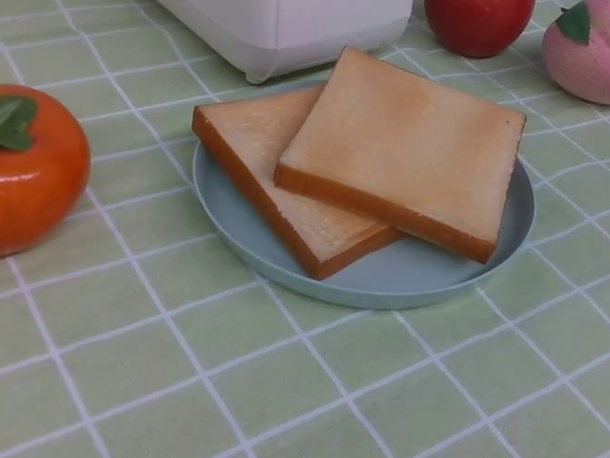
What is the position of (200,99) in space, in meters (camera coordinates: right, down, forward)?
(-0.063, -0.079, 0.523)

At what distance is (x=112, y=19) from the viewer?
58.0 cm

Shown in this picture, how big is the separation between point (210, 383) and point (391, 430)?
0.078m

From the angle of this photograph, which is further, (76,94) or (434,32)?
(434,32)

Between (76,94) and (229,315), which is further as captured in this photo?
(76,94)

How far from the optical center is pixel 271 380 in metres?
0.367

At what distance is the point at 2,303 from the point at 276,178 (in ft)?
0.438

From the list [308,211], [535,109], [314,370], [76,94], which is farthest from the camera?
[535,109]

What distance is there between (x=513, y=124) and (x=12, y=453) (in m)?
0.305

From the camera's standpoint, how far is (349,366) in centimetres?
37.8

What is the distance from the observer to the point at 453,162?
0.446m

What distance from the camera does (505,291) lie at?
1.396 feet

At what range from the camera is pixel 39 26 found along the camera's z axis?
560 millimetres

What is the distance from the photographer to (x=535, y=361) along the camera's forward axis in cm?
39.1

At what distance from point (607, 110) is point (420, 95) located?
17.8cm

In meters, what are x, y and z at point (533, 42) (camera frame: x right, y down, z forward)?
(0.179, -0.146, 0.642)

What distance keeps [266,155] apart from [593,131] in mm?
246

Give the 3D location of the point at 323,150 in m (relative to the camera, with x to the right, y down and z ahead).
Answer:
(0.009, -0.040, 0.432)

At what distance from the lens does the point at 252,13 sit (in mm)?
488

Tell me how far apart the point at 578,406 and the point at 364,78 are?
216mm

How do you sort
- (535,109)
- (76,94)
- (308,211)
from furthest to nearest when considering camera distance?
(535,109), (76,94), (308,211)

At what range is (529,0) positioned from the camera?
585 millimetres
